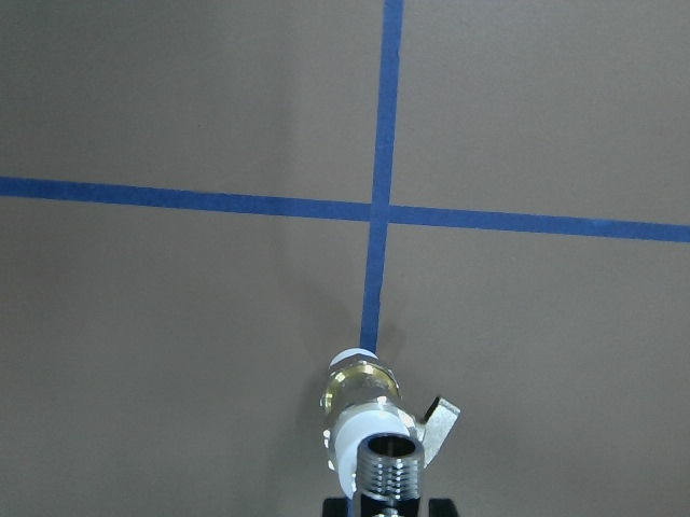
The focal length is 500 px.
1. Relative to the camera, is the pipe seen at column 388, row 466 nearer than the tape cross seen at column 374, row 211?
Yes
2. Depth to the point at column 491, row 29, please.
I'd say 26.2 cm.
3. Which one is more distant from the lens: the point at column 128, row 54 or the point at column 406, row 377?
The point at column 406, row 377 is more distant.
